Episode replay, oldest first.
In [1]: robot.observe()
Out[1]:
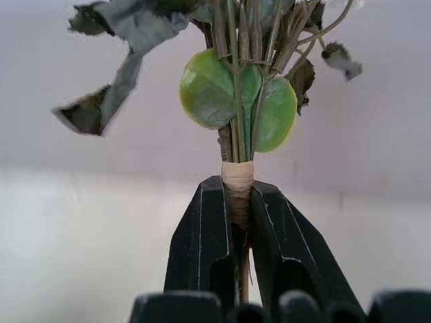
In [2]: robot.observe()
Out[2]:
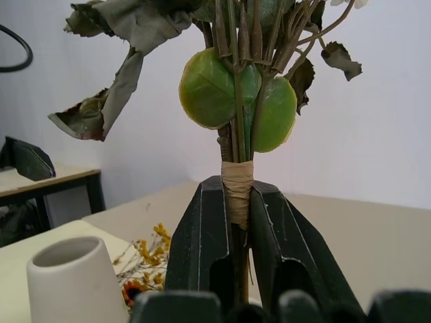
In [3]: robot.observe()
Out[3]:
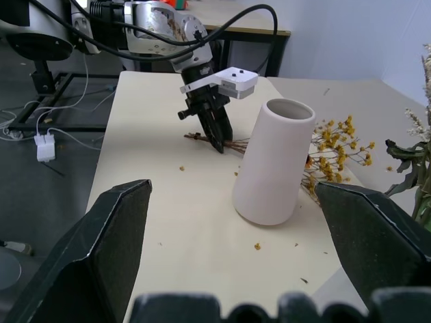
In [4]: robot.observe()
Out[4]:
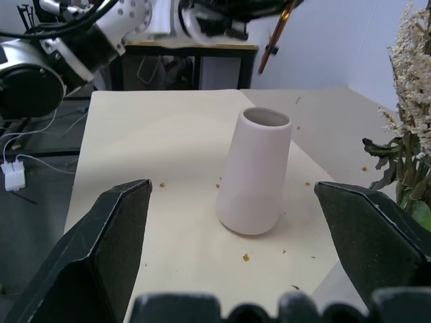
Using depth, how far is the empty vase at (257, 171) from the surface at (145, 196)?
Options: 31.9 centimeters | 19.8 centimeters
19.8 centimeters
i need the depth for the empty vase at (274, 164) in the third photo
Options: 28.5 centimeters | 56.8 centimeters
28.5 centimeters
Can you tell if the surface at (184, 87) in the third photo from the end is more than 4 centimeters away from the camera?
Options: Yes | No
Yes
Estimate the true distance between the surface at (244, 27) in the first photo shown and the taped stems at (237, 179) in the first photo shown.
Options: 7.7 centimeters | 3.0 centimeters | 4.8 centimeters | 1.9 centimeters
4.8 centimeters
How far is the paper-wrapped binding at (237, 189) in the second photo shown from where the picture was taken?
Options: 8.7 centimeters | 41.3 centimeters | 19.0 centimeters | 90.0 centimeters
8.7 centimeters
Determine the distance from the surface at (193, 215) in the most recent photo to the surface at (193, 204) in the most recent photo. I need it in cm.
2.1 centimeters
